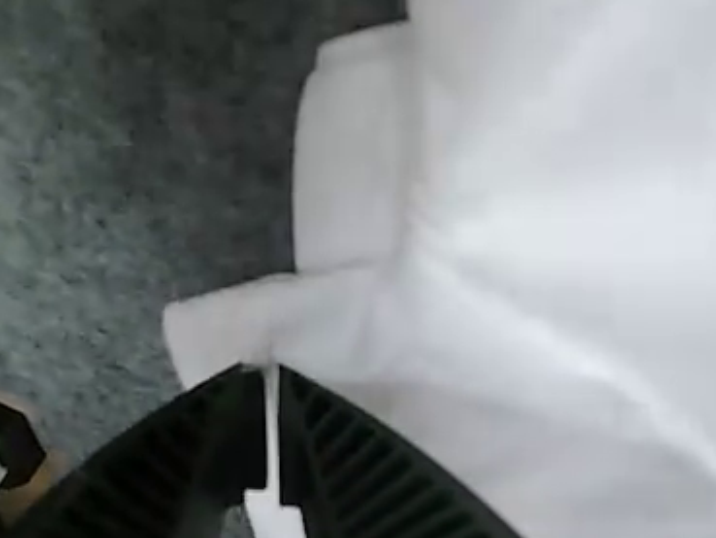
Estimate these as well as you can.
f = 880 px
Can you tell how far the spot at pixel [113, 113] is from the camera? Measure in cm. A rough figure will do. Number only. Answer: 11
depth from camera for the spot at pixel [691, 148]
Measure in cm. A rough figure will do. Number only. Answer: 10
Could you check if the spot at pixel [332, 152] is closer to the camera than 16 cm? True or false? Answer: True.
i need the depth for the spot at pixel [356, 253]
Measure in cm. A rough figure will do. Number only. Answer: 12
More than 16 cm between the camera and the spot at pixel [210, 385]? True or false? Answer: False.
